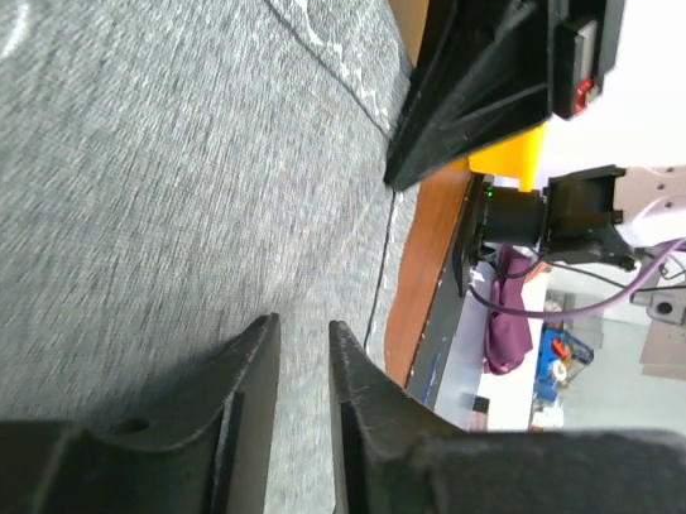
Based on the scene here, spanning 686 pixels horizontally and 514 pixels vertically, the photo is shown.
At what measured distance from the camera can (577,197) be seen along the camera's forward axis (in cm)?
48.5

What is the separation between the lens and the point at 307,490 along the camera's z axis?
8.02 inches

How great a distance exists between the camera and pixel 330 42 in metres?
0.16

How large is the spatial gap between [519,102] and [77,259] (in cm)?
20.3

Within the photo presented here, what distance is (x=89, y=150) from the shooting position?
8.3 cm

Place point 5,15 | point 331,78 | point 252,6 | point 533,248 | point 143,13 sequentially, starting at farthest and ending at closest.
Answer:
point 533,248 → point 331,78 → point 252,6 → point 143,13 → point 5,15

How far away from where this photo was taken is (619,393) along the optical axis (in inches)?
103.15

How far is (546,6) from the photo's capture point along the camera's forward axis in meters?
0.18

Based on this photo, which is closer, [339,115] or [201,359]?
[201,359]

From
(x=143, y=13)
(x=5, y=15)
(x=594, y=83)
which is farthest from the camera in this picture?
(x=594, y=83)

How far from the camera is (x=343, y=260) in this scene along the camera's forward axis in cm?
20.2

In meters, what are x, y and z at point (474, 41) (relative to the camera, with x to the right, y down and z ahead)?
(0.052, -0.085, 0.193)

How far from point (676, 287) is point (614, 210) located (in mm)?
568

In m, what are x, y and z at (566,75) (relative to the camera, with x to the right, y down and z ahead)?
(0.094, -0.076, 0.206)

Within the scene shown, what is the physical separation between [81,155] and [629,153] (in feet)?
2.73

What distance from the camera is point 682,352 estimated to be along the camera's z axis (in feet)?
2.94

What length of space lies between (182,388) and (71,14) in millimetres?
66

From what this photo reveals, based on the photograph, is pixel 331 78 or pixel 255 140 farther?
pixel 331 78

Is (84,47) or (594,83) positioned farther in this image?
(594,83)

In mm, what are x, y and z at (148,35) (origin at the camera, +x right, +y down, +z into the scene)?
(-37, -42, 90)

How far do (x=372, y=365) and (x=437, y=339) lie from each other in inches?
13.73

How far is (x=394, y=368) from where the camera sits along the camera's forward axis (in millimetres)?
326

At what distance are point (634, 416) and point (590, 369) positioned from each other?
29.6 centimetres
